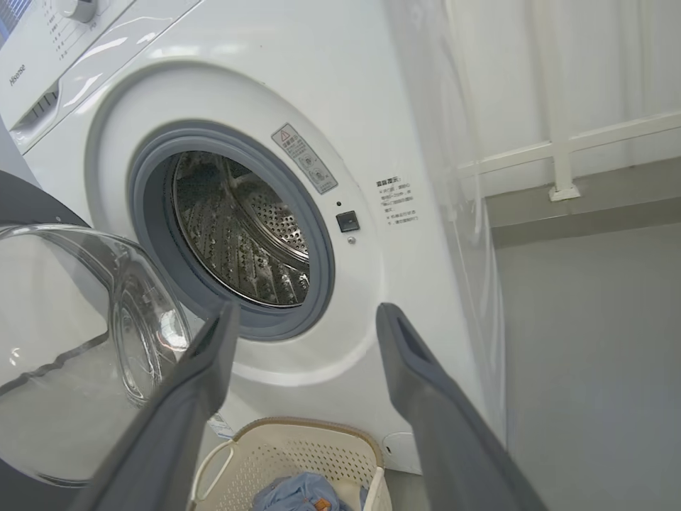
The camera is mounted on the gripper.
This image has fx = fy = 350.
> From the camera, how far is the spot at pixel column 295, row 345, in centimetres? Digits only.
51.3
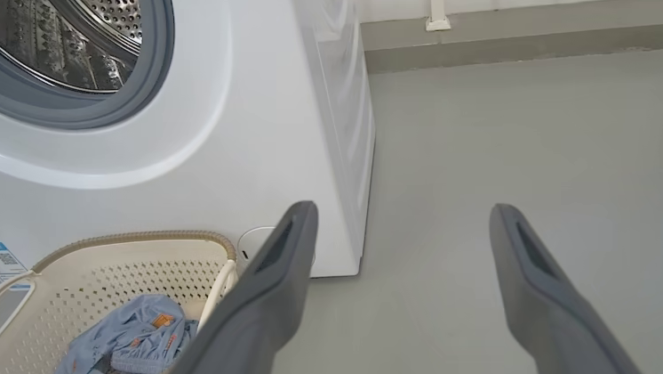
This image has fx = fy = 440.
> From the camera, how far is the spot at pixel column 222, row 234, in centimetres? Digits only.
60.9
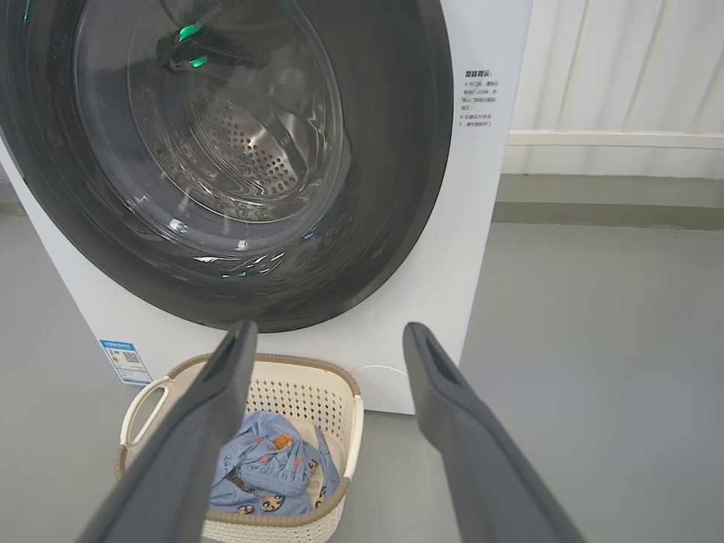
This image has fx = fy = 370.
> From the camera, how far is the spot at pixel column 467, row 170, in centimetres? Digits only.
36.0
